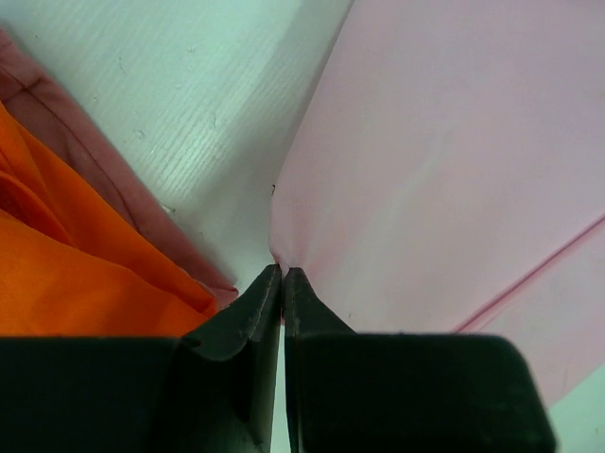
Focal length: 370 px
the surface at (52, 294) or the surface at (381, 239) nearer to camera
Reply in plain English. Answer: Pretty sure it's the surface at (52, 294).
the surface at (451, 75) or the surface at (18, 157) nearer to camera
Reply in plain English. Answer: Pretty sure it's the surface at (18, 157).
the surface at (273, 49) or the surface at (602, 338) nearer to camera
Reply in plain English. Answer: Pretty sure it's the surface at (273, 49).
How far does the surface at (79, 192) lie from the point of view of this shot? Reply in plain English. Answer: About 6.9 inches.
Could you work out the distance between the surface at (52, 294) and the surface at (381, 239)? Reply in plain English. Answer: It's about 7.2 inches.
